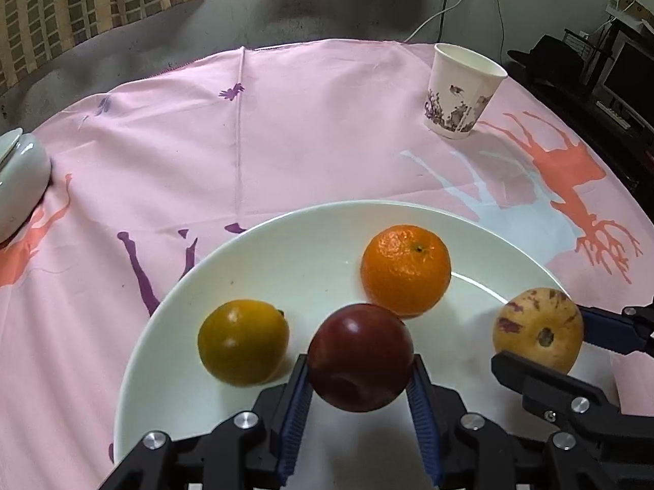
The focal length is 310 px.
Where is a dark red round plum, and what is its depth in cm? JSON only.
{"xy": [360, 356], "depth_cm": 10.0}
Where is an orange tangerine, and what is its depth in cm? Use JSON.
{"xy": [406, 271], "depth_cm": 14.3}
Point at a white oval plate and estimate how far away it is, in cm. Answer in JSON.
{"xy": [154, 345], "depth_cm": 12.0}
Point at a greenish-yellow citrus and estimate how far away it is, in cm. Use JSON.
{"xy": [242, 341], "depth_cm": 12.0}
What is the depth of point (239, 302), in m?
0.128
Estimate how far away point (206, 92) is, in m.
0.282
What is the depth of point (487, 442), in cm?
6.7
